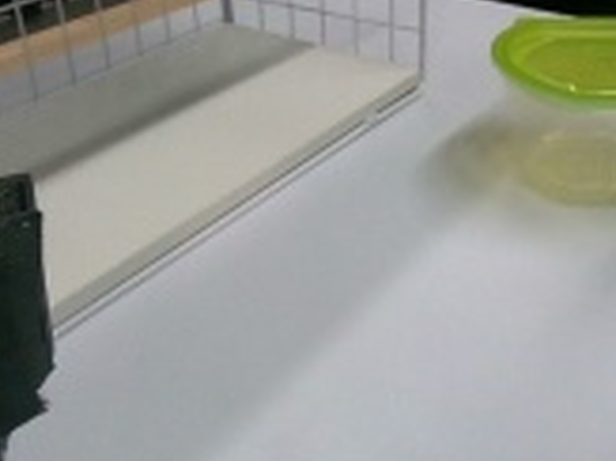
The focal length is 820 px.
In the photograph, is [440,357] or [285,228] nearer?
[440,357]

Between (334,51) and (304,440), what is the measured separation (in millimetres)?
302

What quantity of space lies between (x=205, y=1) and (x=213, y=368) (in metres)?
0.41

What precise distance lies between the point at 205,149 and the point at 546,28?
0.584ft

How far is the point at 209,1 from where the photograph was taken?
63.2 centimetres

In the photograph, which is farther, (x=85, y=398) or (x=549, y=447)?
(x=85, y=398)

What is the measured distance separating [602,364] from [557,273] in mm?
55

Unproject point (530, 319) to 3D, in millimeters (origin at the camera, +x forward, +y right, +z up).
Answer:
(311, 85, -34)

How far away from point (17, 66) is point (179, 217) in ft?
0.75

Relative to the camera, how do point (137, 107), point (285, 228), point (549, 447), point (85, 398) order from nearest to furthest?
point (549, 447), point (85, 398), point (285, 228), point (137, 107)

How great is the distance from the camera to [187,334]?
31.5cm

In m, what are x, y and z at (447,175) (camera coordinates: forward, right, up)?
(0.404, 0.070, 0.027)

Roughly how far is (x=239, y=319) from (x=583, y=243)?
0.496 feet

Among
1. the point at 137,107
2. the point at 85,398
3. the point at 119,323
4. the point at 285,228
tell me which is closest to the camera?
the point at 85,398

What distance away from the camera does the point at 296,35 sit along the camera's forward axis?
0.57 metres

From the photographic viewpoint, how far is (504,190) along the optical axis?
0.39 metres

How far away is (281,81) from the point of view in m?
0.48

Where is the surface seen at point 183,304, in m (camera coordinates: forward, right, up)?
(0.329, -0.048, -0.029)

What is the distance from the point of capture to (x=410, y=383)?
0.940 ft

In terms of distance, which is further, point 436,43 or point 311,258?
point 436,43

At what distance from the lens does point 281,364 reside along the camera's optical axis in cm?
29.7

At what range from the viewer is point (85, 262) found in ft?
1.10

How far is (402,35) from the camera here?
56.3 centimetres
